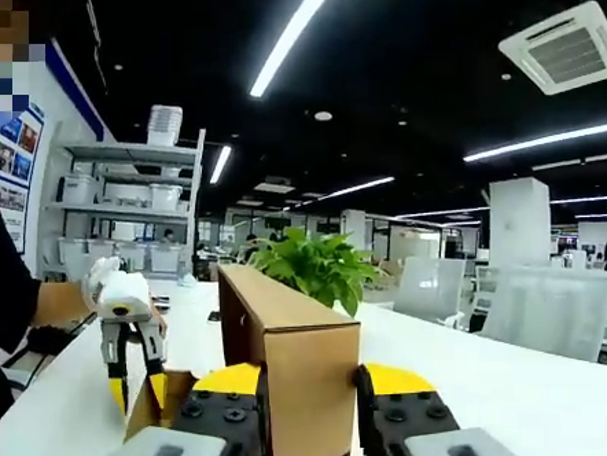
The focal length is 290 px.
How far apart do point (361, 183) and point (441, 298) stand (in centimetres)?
392.8

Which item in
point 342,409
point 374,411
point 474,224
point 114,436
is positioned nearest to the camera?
point 374,411

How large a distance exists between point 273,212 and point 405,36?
13.148 ft

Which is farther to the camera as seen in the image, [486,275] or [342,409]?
[486,275]

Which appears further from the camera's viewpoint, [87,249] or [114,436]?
[87,249]

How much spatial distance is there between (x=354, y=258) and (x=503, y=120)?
3.332 metres

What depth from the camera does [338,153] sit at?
461.1 centimetres

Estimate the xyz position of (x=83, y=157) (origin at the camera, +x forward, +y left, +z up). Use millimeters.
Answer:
(2410, 2397, 790)

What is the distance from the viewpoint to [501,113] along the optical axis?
8.563ft

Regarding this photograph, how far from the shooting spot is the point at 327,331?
104mm

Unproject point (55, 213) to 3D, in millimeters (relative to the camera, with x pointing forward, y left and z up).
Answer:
(2170, 2560, 170)

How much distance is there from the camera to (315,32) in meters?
1.999

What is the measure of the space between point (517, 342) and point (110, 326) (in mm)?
1067

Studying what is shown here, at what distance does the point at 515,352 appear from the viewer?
2.014 ft

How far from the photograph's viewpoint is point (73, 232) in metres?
2.677

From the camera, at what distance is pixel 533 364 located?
0.505 m

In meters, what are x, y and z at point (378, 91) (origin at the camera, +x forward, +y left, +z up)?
(2.813, -0.809, 1.482)

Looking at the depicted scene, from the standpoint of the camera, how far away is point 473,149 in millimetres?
3710

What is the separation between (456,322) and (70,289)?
1639mm

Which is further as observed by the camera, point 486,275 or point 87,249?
point 486,275

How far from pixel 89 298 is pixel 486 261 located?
6.258 m

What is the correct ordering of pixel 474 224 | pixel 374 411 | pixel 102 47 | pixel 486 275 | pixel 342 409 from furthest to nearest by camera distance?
pixel 474 224 > pixel 486 275 > pixel 102 47 > pixel 342 409 > pixel 374 411

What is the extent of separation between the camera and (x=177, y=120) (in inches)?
97.32
